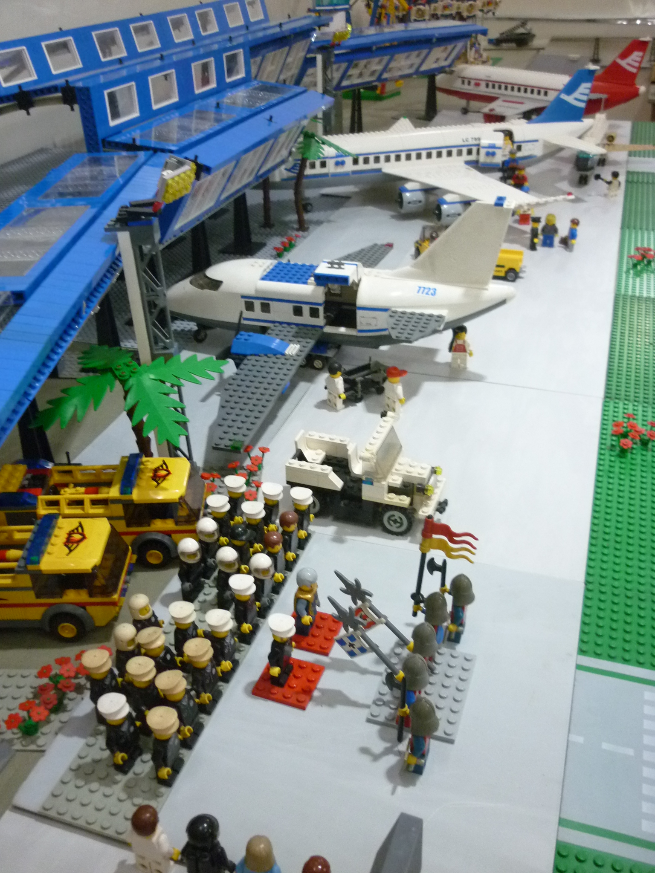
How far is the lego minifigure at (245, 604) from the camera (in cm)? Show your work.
Edge pixels: (238, 573), (249, 644)
True size ≈ 4.2 cm
Size in pixels = √((249 − 238)² + (644 − 573)²) = 72 px
Focal length ≈ 830 px
Depth = focal length × true size ÷ size in pixels = 830 × 4.2 ÷ 72 = 48.4 cm
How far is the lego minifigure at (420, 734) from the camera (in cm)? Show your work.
Edge pixels: (426, 696), (419, 774)
True size ≈ 3.9 cm
Size in pixels = √((426 − 419)² + (774 − 696)²) = 78 px
Depth = focal length × true size ÷ size in pixels = 830 × 3.9 ÷ 78 = 41.5 cm
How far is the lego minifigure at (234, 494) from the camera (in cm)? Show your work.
Edge pixels: (233, 474), (241, 517)
True size ≈ 3.0 cm
Size in pixels = √((241 − 233)² + (517 − 474)²) = 44 px
Depth = focal length × true size ÷ size in pixels = 830 × 3.0 ÷ 44 = 56.6 cm
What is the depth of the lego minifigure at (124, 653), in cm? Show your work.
Edge pixels: (119, 623), (124, 677)
True size ≈ 3.0 cm
Size in pixels = √((124 − 119)² + (677 − 623)²) = 54 px
Depth = focal length × true size ÷ size in pixels = 830 × 3.0 ÷ 54 = 46.1 cm
